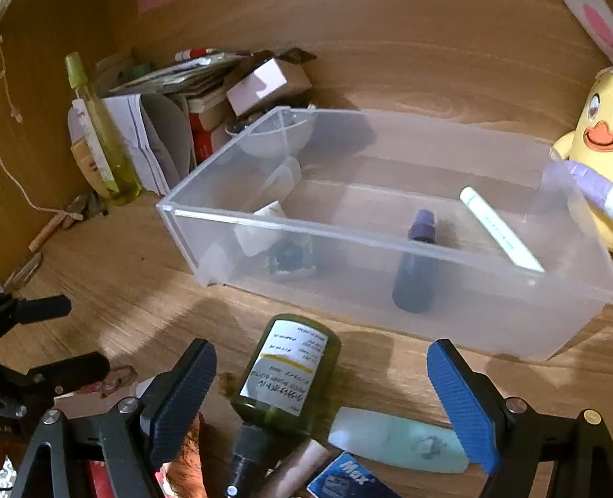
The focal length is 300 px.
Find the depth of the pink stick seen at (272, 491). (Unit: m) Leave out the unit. 0.103
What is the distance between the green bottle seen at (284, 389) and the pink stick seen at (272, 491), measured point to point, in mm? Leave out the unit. 53
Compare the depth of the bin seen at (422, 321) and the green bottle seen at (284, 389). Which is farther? bin
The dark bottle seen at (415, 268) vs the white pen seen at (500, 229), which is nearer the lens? dark bottle
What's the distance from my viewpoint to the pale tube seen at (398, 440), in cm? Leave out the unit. 11.3
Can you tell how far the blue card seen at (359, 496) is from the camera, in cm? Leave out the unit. 10.0
